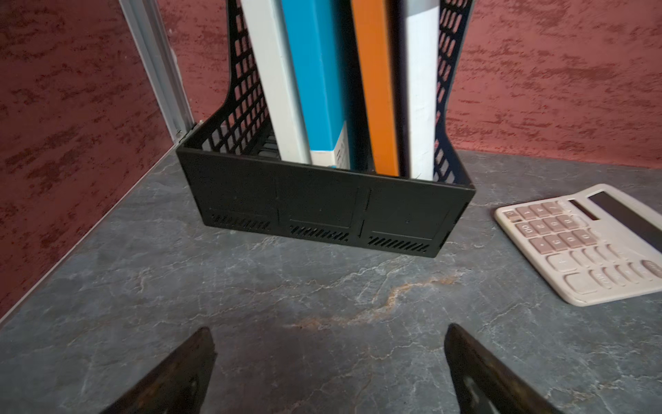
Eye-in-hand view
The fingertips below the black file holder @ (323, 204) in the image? Yes.
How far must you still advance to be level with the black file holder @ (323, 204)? About 13.0 cm, forward only.
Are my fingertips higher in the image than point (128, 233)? No.
